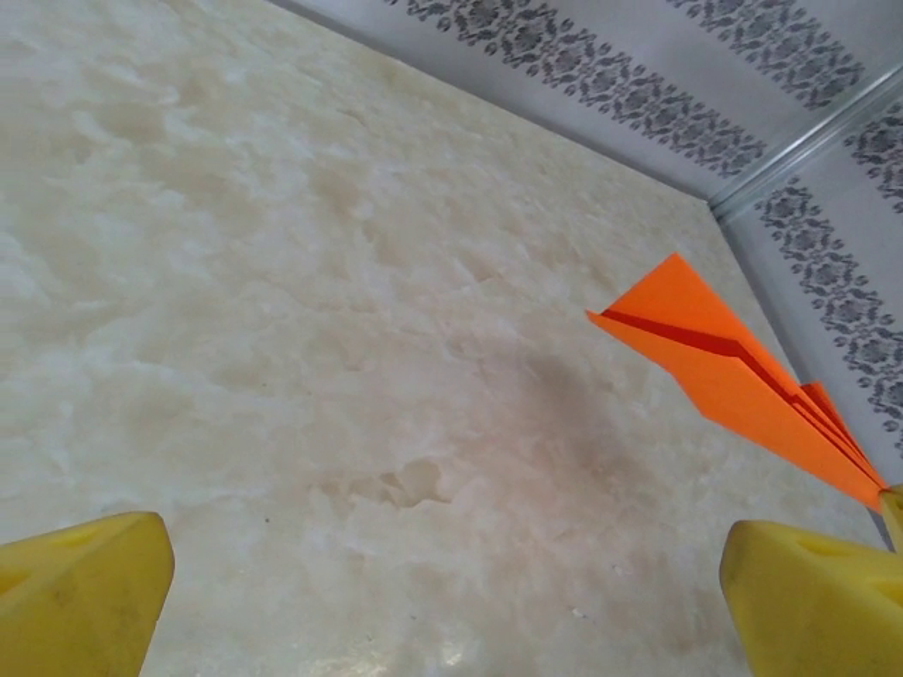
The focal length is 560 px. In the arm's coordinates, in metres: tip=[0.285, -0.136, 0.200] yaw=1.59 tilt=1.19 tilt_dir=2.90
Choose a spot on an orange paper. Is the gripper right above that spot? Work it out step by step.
Orange paper: at (669, 318)
Where the gripper would land: (186, 668)
Gap right in the picture ≈ 0.189 m
Gap up in the picture ≈ 0.178 m
Picture right, in the arm's axes = (cos(yaw), sin(yaw)) = (cos(1.59), sin(1.59)) = (-0.019, 1.000)
Picture up, in the arm's axes = (-sin(yaw), cos(yaw)) = (-1.000, -0.019)
Move = gap right · picture right + gap up · picture up = 0.189 · (-0.019, 1.000) + 0.178 · (-1.000, -0.019) = (-0.182, 0.186) m
Goal = tip + move = (0.285, -0.136) + (-0.182, 0.186) = (0.103, 0.050) m
Distance to move = √((-0.182)² + 0.186²) = 0.260 m
Lined up (within 0.02 m)? 0.260 ≥ 0.02, so no
